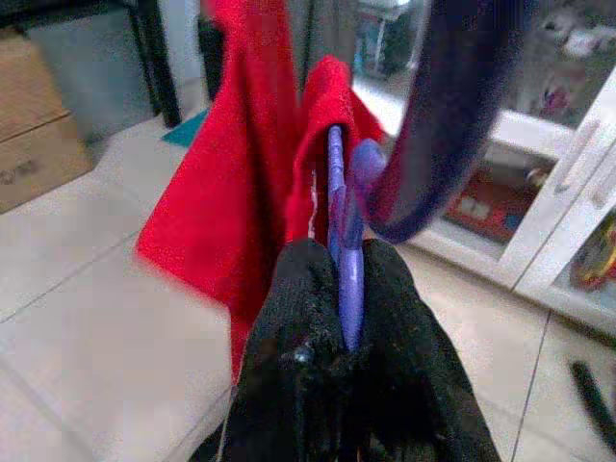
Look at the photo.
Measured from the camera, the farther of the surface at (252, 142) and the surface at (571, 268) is the surface at (571, 268).
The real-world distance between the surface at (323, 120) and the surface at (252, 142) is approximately 5.5cm.
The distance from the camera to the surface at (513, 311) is 102.1cm.
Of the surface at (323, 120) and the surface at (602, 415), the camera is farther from the surface at (602, 415).
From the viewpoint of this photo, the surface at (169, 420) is 77.6cm away.
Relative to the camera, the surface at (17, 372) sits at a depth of 81.9cm.
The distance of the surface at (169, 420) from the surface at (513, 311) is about 87.4cm.
